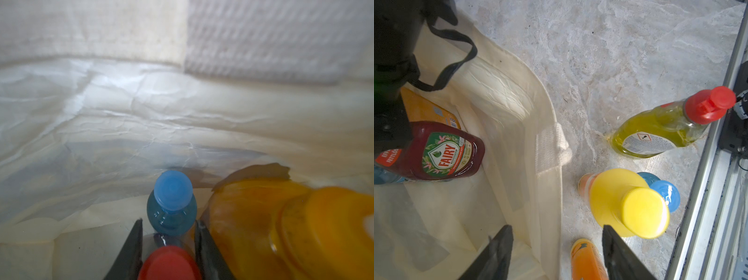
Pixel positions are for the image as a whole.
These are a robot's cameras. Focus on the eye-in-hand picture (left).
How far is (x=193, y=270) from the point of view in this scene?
73 mm

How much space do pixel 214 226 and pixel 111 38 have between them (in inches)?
4.84

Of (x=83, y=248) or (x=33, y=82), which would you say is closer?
(x=33, y=82)

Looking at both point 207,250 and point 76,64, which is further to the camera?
point 207,250

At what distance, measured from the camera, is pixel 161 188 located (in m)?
0.124

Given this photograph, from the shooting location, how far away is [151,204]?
0.135 meters

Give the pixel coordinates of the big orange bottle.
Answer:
(299, 230)

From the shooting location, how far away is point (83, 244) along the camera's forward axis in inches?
9.01

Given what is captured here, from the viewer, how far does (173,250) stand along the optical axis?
75 mm

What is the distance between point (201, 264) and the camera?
0.083 metres

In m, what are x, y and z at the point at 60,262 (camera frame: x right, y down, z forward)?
(-0.187, 0.169, 0.215)

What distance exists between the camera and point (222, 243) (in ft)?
0.359

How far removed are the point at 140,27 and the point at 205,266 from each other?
0.093m

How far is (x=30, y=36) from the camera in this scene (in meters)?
0.042

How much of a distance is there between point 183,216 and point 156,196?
0.098 feet

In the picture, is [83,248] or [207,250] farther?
[83,248]

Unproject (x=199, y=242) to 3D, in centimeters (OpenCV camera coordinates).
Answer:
(0.6, 5.0, 8.4)
